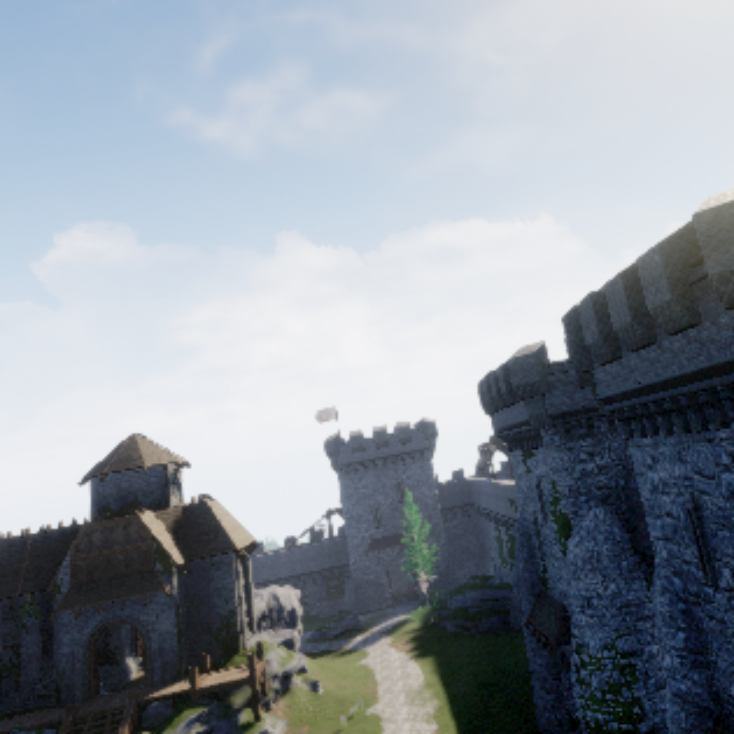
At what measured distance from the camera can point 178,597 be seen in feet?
158

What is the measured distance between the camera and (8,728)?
44.8 m

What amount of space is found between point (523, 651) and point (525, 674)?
17.5 feet

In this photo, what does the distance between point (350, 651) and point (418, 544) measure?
1267 centimetres

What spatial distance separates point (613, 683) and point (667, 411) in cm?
1582

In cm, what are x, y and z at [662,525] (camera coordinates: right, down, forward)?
(815, 418, 2051)

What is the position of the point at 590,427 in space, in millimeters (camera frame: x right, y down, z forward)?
(9797, 2460, 32177)

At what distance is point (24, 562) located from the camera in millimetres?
51057

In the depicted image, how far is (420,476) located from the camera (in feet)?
271

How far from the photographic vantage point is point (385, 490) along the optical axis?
8262 cm

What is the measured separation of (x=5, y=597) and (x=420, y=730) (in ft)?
82.8

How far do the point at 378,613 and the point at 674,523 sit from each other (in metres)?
60.9

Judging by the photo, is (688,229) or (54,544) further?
(54,544)

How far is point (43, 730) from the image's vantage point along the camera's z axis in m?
43.1

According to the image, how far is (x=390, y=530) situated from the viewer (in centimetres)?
8216

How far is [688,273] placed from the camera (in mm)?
14659

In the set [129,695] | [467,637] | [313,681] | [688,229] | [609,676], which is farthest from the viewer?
[467,637]

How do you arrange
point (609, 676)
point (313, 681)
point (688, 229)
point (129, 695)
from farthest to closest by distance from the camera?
1. point (313, 681)
2. point (129, 695)
3. point (609, 676)
4. point (688, 229)

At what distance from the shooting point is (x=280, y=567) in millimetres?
85015

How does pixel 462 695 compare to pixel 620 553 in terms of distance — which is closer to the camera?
pixel 620 553

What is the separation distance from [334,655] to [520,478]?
100 ft

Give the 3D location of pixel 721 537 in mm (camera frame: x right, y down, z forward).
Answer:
(8097, 3759, 16968)

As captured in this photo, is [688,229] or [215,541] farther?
[215,541]
